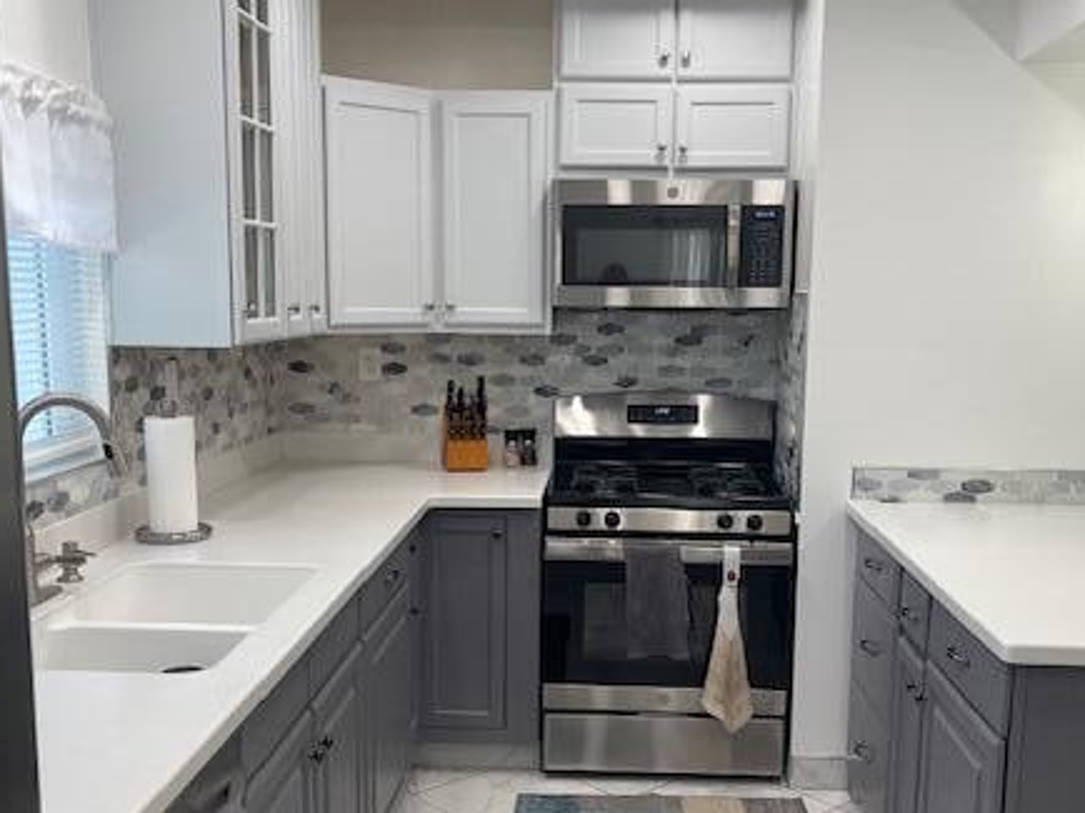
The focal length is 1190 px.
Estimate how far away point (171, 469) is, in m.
2.807
